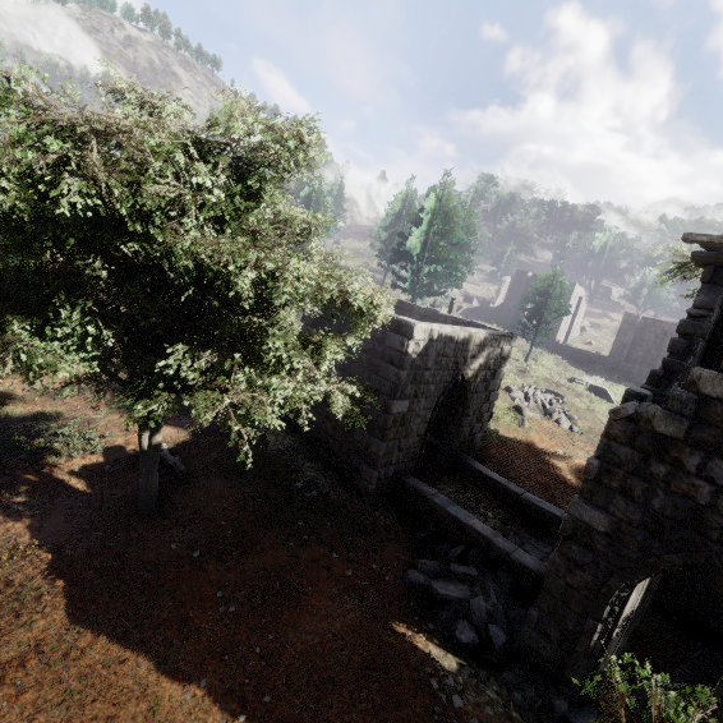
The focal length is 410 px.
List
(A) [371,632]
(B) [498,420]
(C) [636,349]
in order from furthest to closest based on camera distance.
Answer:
(C) [636,349], (B) [498,420], (A) [371,632]

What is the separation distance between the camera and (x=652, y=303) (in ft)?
192

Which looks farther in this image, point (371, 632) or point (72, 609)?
point (371, 632)

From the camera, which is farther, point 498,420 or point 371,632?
point 498,420

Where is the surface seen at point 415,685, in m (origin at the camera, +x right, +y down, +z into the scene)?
(0.93, 5.53, 7.07)

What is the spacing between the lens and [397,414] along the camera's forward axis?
36.6ft

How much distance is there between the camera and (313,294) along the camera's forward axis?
19.5 ft

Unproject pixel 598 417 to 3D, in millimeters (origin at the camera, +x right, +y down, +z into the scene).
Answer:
(14628, 3412, 25091)

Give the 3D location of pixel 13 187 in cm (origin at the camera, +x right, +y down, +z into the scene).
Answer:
(-470, -236, 555)

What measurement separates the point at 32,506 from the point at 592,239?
84.7 m

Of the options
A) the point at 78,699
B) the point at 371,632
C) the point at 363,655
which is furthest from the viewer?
the point at 371,632

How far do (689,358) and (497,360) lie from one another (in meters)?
5.72

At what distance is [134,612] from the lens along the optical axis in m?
6.99

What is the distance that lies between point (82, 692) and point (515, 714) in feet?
23.4

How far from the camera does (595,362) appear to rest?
1471 inches

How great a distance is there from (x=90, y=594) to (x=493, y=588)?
807 centimetres

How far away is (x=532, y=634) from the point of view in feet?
26.9

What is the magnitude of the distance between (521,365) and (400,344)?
2312 centimetres

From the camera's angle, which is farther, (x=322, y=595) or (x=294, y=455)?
(x=294, y=455)

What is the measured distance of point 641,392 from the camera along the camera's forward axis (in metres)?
7.69

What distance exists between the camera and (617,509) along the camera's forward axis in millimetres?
7173

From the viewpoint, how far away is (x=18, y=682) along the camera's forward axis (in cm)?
576

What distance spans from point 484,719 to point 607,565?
3385 mm
